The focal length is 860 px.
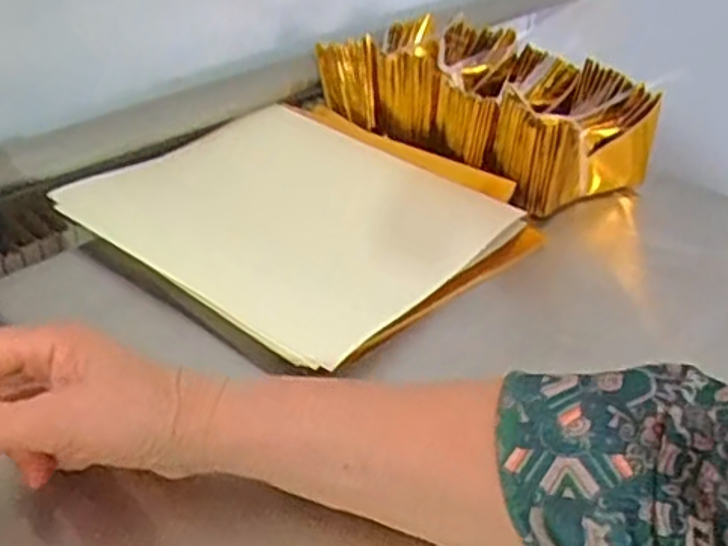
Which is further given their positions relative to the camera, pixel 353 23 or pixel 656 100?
pixel 353 23

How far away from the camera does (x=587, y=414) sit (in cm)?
35.7

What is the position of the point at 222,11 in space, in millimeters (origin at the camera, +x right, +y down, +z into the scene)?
(-115, -212, 700)

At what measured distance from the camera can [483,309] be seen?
0.526 m

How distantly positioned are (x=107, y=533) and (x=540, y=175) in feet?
1.172

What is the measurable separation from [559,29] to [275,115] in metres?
0.451

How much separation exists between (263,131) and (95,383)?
1.047 feet

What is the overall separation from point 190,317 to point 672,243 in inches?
12.80

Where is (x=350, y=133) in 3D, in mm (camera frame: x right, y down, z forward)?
(-11, -111, 689)

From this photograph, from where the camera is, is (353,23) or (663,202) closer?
(663,202)

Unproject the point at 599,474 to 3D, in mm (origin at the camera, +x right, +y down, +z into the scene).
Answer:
(94, 81, 346)

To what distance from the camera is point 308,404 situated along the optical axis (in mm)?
377

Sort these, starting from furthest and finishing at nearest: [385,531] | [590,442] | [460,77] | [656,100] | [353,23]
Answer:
1. [353,23]
2. [460,77]
3. [656,100]
4. [385,531]
5. [590,442]

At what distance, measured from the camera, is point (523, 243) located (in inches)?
22.64

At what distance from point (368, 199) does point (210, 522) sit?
271mm

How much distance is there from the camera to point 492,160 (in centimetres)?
62.6

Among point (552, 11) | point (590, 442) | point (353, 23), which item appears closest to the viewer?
point (590, 442)

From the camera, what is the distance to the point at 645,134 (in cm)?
61.3

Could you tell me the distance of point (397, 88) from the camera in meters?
0.668

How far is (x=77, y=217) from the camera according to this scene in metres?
0.575

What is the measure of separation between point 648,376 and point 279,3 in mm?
495

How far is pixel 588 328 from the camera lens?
0.532 m

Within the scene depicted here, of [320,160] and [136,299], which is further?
[320,160]
